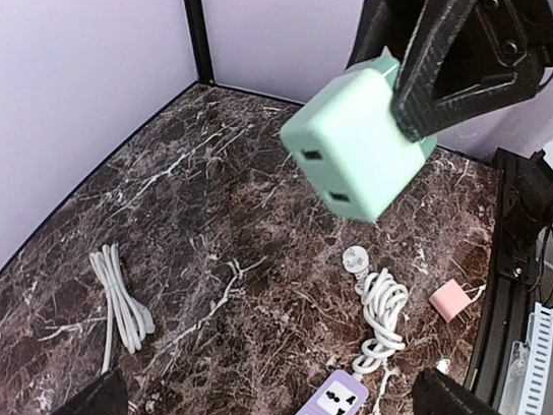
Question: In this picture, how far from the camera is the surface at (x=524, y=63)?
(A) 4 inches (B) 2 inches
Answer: A

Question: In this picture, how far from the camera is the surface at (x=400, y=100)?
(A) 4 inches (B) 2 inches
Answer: A

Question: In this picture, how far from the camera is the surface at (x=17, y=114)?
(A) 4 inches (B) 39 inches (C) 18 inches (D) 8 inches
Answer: C

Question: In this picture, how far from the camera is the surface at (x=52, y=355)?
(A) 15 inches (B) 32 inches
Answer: A

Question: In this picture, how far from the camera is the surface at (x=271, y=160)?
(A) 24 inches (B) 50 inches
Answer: A

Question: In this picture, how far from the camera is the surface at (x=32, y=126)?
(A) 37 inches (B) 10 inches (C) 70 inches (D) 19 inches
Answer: D

